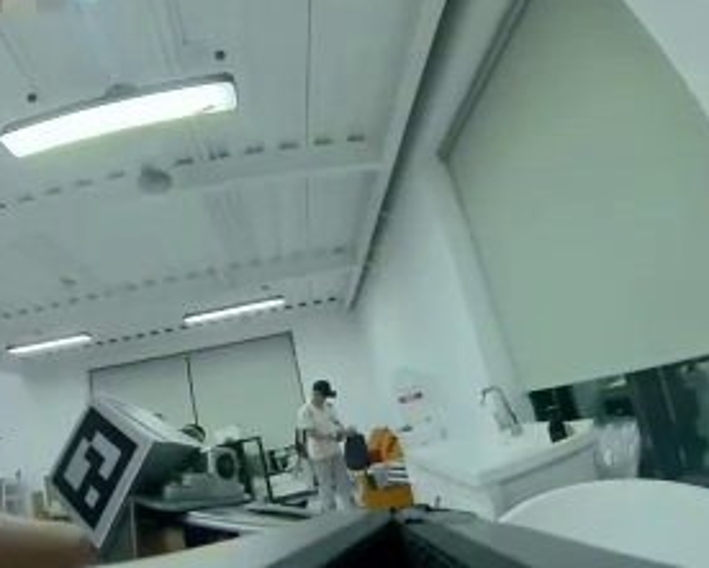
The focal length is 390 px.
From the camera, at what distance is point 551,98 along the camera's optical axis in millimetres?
1377

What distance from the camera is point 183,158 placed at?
7.988 feet

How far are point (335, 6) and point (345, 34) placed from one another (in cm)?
18.4

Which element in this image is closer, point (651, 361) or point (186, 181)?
point (651, 361)

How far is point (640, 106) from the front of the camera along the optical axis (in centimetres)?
97.2

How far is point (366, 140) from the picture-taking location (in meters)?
2.70

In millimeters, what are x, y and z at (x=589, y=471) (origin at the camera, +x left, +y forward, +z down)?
(-856, 1163, 684)

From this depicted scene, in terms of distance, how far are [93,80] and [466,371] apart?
2.63 metres

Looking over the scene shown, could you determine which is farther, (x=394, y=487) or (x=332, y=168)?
(x=394, y=487)

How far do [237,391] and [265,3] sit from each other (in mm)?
4527

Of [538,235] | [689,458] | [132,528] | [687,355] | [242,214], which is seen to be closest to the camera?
[132,528]

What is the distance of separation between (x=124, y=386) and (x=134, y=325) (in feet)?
3.08

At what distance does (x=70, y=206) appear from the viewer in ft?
8.04

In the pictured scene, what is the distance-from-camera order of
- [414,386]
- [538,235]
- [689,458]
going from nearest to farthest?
[689,458] → [538,235] → [414,386]

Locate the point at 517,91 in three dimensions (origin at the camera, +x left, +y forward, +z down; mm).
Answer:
(-722, 1577, -891)

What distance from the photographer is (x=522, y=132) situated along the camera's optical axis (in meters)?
1.60

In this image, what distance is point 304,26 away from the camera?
175.3cm

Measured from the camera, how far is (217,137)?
2345 mm

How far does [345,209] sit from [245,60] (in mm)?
1904

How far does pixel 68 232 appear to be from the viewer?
281.2cm

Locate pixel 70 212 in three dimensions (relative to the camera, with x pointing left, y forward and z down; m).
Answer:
(2.055, 2.491, -0.543)

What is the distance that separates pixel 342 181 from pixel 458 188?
45.73 inches

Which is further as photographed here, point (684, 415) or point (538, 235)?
point (538, 235)
